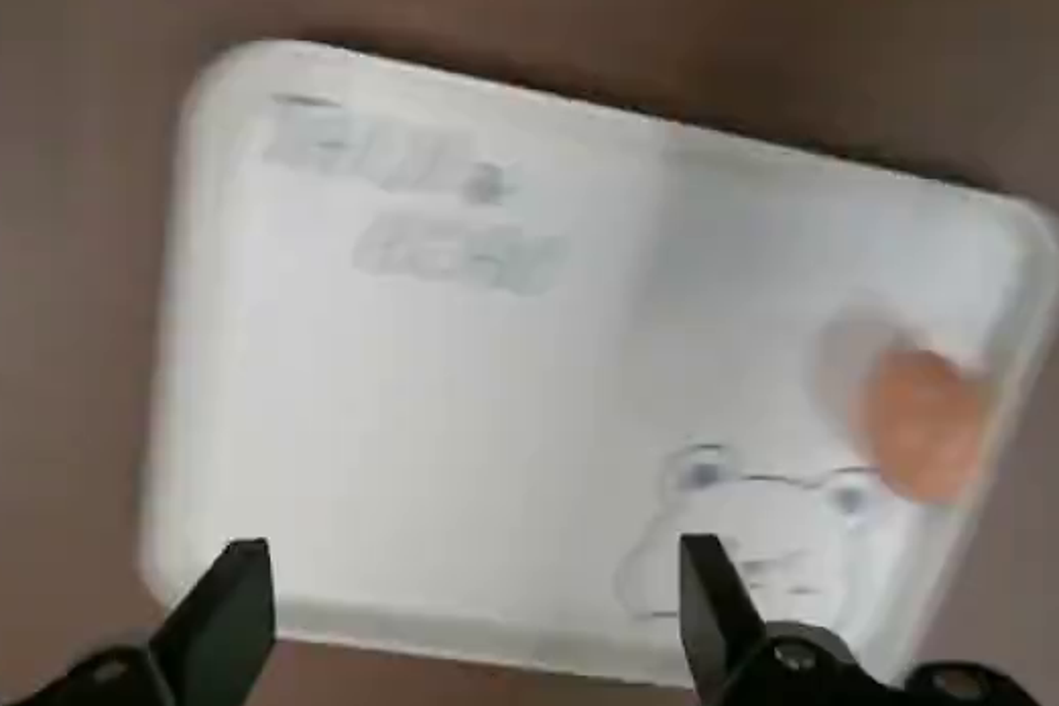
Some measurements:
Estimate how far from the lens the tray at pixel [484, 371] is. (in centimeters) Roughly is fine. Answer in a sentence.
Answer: Looking through the camera, the tray at pixel [484, 371] is about 29 centimeters away.
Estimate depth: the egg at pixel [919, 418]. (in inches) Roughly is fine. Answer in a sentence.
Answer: The egg at pixel [919, 418] appears at a camera distance of 11 inches.
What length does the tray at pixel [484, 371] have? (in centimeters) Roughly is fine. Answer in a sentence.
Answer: The estimate for the length of the tray at pixel [484, 371] is 33 centimeters.
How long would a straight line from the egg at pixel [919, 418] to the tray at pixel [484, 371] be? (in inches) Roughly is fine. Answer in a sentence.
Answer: The estimated distance from the tray at pixel [484, 371] to the egg at pixel [919, 418] is 6 inches.
